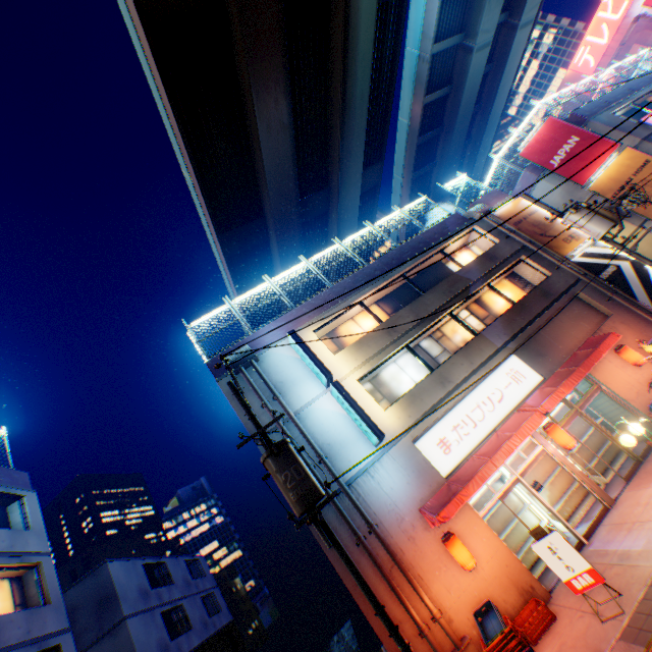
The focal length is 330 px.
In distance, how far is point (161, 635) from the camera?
18328 mm

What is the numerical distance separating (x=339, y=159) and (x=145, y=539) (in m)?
76.3

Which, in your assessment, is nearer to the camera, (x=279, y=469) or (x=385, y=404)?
(x=279, y=469)

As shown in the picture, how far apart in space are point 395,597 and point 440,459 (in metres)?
4.23

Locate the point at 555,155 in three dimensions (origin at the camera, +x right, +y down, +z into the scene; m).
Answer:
(13.99, -10.40, 19.86)

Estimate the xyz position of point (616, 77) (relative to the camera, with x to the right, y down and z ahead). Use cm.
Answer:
(3418, -2915, 3831)

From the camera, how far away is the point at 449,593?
920 centimetres

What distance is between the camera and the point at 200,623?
2311 cm

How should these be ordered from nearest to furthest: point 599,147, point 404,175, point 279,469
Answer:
point 279,469 < point 599,147 < point 404,175

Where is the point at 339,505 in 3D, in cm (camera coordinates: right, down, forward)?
(43, 558, 1011)

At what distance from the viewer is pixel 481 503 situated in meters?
12.1

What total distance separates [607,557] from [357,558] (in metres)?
6.67

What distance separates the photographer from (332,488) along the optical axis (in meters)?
10.7

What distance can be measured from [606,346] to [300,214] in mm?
22015

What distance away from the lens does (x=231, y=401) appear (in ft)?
40.6

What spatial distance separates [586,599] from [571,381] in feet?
22.0

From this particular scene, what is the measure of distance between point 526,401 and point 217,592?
3230 cm

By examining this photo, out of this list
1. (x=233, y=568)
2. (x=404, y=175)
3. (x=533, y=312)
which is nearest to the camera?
(x=533, y=312)

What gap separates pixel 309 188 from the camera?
2812cm

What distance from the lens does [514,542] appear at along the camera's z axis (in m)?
11.4

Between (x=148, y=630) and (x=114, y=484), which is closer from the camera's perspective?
(x=148, y=630)

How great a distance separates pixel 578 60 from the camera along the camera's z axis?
2125 inches

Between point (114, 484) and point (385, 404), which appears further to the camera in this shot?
point (114, 484)
